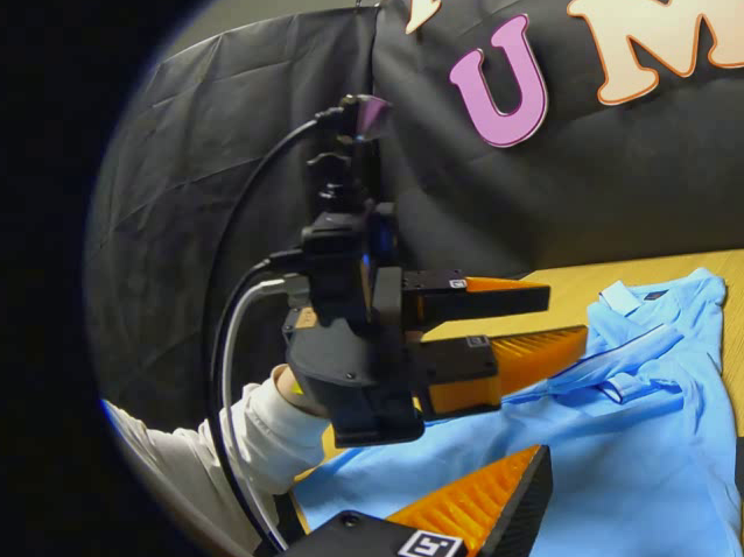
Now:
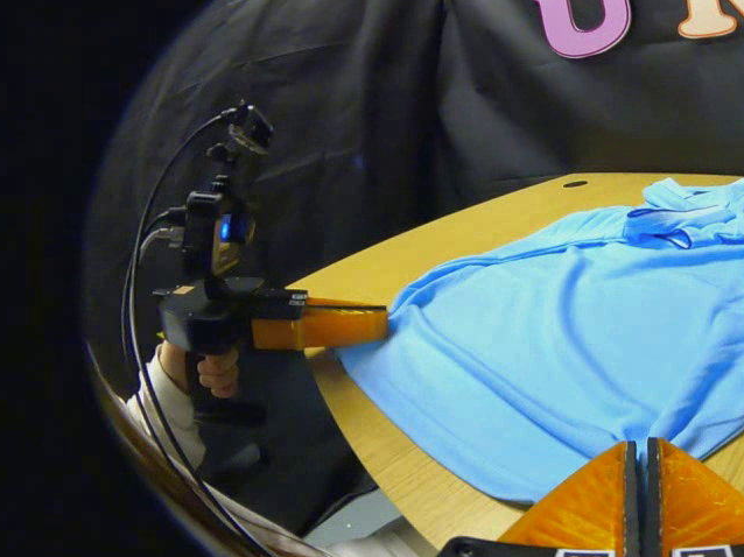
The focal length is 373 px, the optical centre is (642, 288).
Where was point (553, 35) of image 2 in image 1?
[479, 122]
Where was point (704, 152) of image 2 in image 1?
[660, 231]
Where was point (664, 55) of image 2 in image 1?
[591, 129]
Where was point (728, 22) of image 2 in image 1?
[648, 77]
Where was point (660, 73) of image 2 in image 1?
[593, 153]
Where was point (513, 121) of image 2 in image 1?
[465, 222]
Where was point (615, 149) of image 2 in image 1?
[569, 241]
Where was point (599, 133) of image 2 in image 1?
[549, 226]
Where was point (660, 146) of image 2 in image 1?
[613, 232]
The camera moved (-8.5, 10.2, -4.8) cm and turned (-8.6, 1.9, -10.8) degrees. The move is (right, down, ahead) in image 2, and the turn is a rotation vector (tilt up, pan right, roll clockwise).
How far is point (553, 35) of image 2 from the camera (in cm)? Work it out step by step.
Same point in image 1: (479, 122)
Lens distortion: too large to triangulate
Estimated depth ≈ 67.4 cm
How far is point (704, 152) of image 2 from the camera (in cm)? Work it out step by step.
Same point in image 1: (660, 231)
Lens distortion: too large to triangulate
Estimated depth ≈ 70.8 cm
